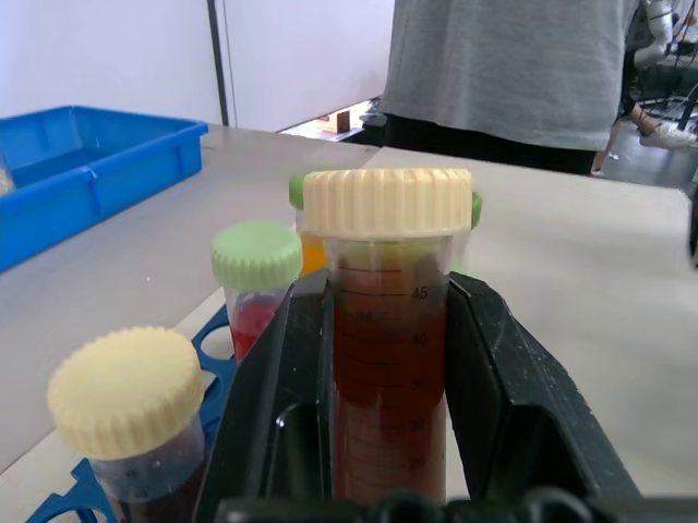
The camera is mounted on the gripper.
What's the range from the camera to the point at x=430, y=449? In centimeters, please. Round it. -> 9
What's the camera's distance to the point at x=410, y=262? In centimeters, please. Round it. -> 8
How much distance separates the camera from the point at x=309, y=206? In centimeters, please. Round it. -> 8
